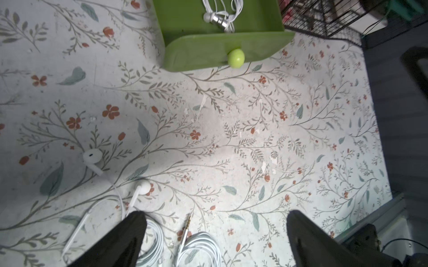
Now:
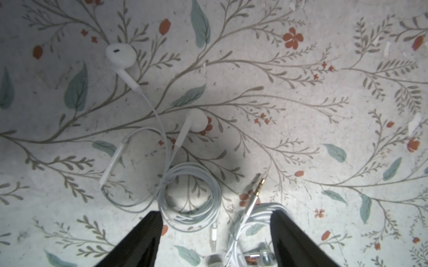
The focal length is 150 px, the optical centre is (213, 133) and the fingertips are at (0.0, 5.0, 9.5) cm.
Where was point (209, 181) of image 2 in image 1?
[154, 227]
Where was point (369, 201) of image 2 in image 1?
[256, 215]
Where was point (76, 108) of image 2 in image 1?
[49, 194]
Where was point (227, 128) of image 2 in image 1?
[164, 188]
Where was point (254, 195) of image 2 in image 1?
[186, 230]
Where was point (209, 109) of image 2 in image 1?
[151, 178]
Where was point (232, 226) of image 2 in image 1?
[174, 259]
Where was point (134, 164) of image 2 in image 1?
[95, 228]
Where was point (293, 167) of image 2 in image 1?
[208, 204]
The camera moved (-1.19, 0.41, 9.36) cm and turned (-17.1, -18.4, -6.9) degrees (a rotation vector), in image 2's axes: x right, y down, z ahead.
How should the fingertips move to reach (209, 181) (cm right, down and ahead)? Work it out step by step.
Same point in image 1: (154, 227)
Lens distortion: small, but non-square pixels can throw off triangulation
Estimated depth ≈ 12.1 cm
Right of the camera ≈ -0.4 cm
Down from the camera ≈ 3.6 cm
Offset = (right, down, depth) - fingertips = (-0.4, 3.6, 12.1) - (0.0, 5.0, 9.5) = (-0.4, -1.4, 2.6) cm
If I closed now, would that point be between the fingertips? no
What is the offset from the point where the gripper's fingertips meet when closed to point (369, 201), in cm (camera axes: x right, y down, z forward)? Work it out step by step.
Same point in image 1: (256, 215)
Lens distortion: small
Corrected for the turn = (256, 215) rotated by (17.1, 18.4, 6.9) degrees = (298, 178)
Shift in x = 298 - 369 = -71 px
Pixels from centre = 298 - 213 = 85 px
Depth = (focal length * move right - pixels from centre * move ahead) / shift = (150 * (-1.19) - 85 * 9.36) / (-71) = (-178.5 - 795.6) / (-71) = -974.1 / (-71) = 13.7 cm
Right of the camera ≈ 14.3 cm
Down from the camera ≈ 5.9 cm
Offset = (right, down, depth) - fingertips = (14.3, 5.9, 13.7) - (0.0, 5.0, 9.5) = (14.3, 0.9, 4.2) cm
If I closed now, would that point be between the fingertips? no
